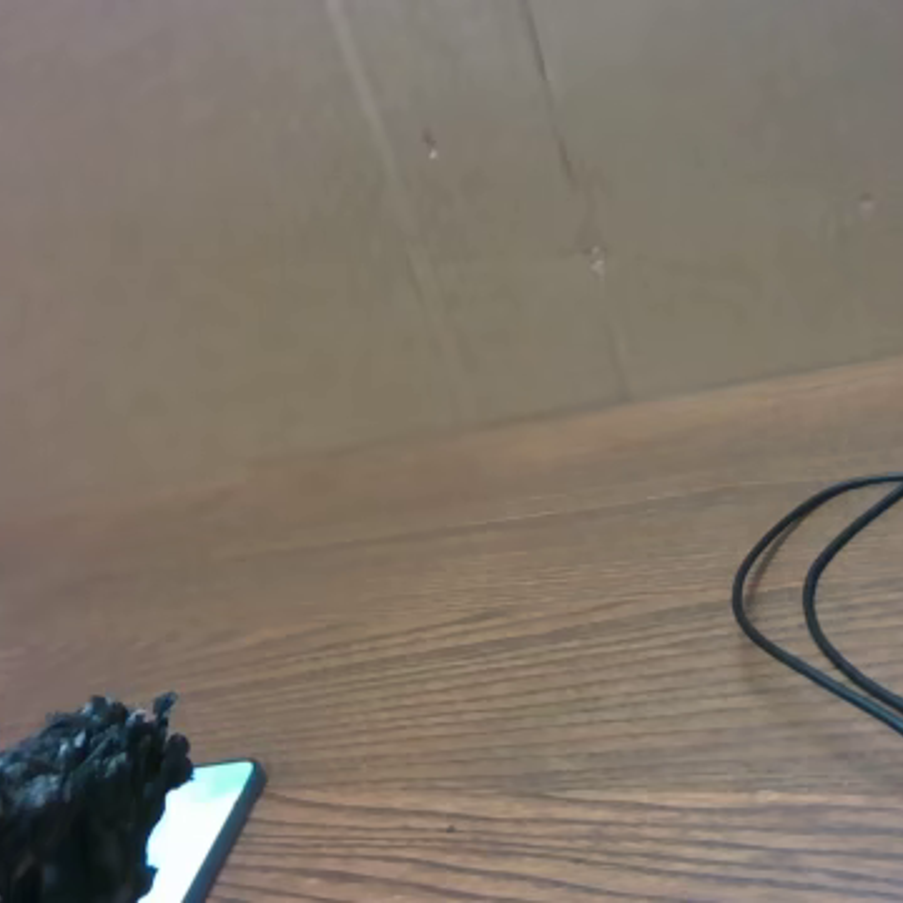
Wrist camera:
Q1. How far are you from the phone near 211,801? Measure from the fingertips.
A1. Approx. 0.337 m

